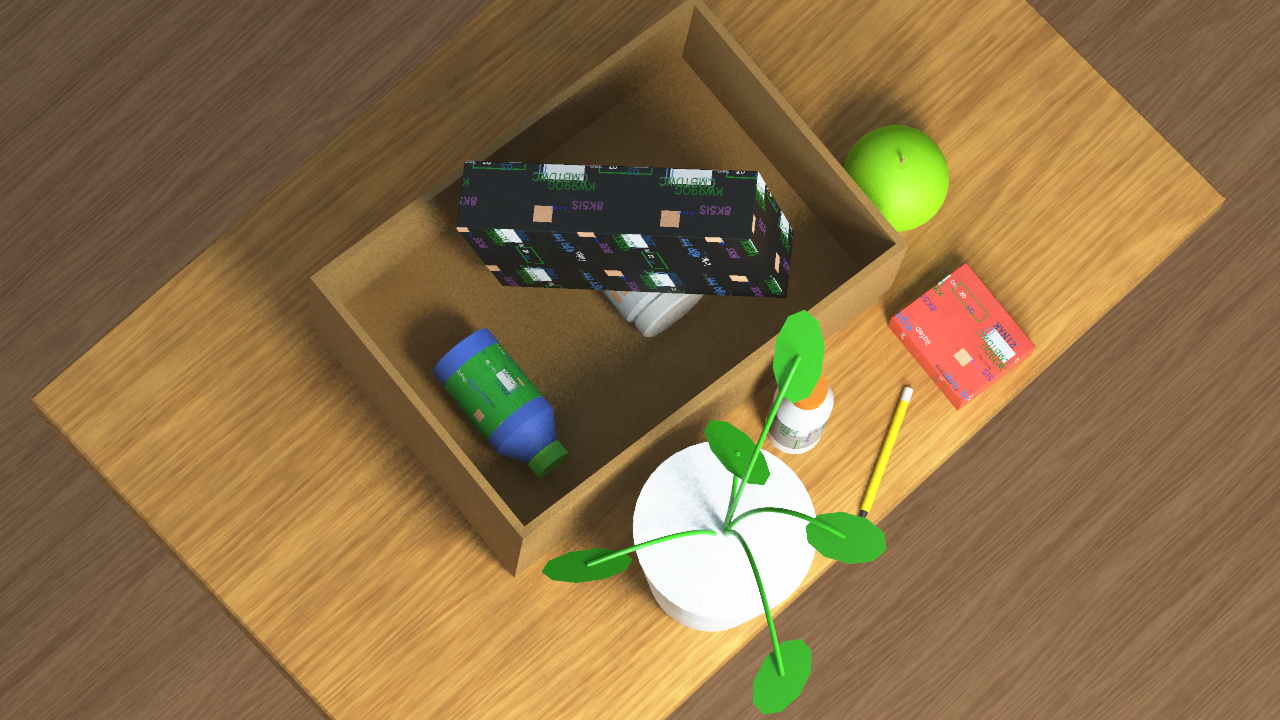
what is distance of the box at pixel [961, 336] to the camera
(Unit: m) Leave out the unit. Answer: 3.80
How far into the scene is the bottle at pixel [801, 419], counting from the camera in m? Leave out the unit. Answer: 3.71
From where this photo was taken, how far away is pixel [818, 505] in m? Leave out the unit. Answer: 3.78
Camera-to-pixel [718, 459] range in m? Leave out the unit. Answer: 3.65
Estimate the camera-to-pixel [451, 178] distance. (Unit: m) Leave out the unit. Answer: 3.71
